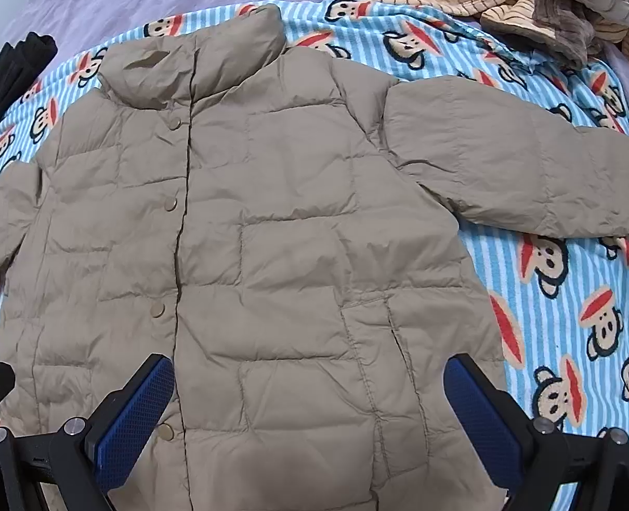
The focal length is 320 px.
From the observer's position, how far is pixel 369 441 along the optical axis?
8.28 inches

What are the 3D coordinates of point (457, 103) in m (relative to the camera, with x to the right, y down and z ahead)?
(0.147, -0.158, 0.278)

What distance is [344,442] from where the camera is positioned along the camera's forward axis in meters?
0.21

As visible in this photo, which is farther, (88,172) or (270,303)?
(88,172)

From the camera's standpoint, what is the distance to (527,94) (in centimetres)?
30.1

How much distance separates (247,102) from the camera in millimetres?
312

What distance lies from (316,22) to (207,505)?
540 millimetres

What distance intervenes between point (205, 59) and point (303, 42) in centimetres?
13.5

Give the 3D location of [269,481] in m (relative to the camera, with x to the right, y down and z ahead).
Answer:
(-0.034, 0.172, 0.196)

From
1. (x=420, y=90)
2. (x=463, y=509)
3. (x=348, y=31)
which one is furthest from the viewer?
(x=348, y=31)

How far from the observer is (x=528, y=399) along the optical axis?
9.12 inches

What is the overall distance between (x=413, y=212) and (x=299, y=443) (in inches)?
8.14

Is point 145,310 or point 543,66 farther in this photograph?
point 543,66

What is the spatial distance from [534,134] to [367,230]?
0.729 feet

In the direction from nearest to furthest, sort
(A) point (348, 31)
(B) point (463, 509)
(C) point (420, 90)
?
(B) point (463, 509) < (C) point (420, 90) < (A) point (348, 31)

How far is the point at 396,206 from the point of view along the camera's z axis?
26.2cm

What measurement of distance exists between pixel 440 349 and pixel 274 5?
0.41 metres

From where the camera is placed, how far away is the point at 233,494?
0.19 m

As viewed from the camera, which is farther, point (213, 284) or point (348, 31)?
point (348, 31)

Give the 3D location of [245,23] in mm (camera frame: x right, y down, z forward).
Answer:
(-76, -265, 286)

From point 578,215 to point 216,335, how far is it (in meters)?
0.36

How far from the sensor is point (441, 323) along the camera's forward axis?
24.2 centimetres

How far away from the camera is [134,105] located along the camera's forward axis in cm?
30.4
